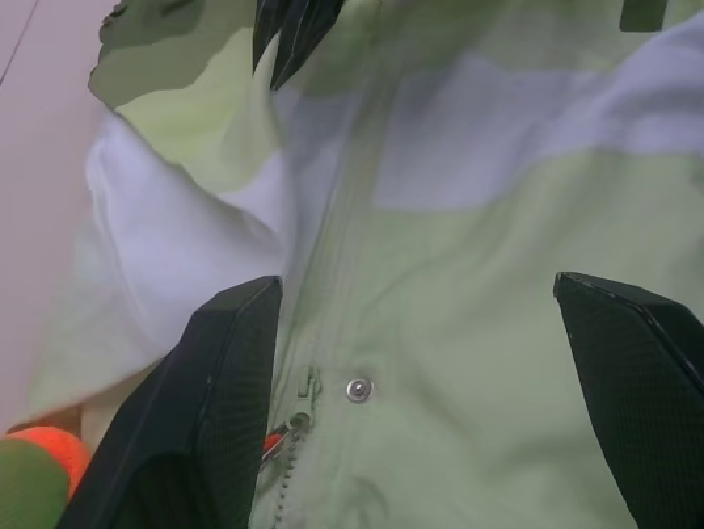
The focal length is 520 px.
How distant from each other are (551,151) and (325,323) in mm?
116

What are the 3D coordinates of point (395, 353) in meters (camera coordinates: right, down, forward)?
(0.016, 0.033, 0.192)

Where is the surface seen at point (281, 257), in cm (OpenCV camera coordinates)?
(-2.8, -0.3, 20.6)

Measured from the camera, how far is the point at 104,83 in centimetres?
27.6

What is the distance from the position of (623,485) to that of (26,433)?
0.191m

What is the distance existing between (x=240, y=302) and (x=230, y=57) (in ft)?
0.725

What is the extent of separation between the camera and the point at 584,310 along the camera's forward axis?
0.090 metres

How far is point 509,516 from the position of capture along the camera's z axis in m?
0.159

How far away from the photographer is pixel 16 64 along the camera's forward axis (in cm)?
33.1

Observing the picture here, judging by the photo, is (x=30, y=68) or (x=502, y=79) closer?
(x=502, y=79)

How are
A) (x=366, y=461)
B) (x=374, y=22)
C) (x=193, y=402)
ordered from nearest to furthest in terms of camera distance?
(x=193, y=402)
(x=366, y=461)
(x=374, y=22)

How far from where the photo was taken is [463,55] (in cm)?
24.1

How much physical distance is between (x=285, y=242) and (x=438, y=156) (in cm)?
7.8

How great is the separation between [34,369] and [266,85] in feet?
0.532

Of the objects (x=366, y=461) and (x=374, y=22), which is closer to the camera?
(x=366, y=461)

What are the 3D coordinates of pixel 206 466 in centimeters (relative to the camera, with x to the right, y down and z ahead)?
(-1.7, 2.4, 6.2)

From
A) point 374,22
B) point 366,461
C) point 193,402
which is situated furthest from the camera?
point 374,22

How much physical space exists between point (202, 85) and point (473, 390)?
195 millimetres

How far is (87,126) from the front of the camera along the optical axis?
290mm

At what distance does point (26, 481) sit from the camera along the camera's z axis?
0.169 metres

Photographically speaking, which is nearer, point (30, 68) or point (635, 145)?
point (635, 145)

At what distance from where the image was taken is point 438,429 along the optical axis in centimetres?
17.6

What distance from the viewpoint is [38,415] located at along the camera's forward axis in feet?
0.724
